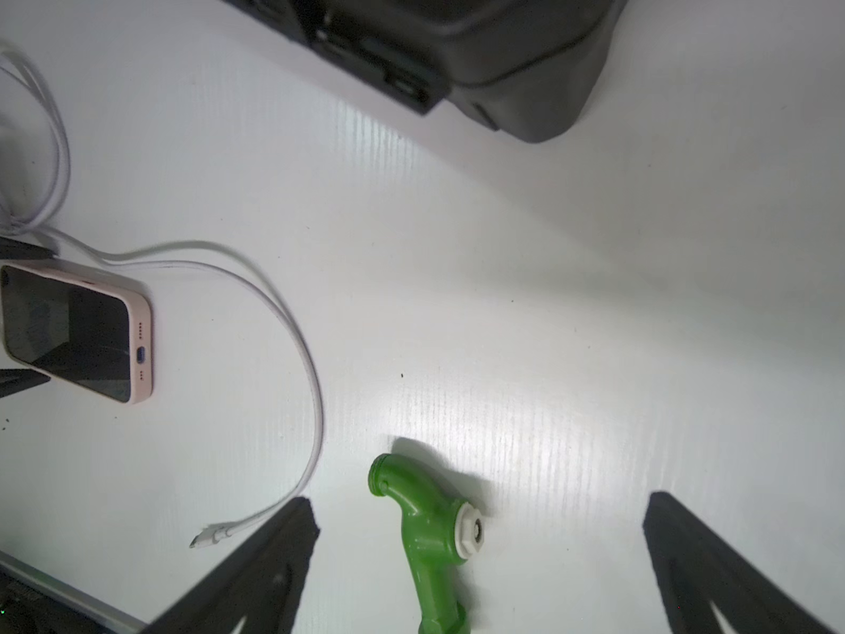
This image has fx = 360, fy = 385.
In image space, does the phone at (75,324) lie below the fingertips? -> No.
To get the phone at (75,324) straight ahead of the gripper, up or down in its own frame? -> Down.
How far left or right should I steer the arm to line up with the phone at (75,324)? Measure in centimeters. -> 30.2cm to the left.
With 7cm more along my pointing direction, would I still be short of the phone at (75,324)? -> Yes.
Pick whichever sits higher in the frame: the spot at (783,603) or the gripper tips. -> The gripper tips.
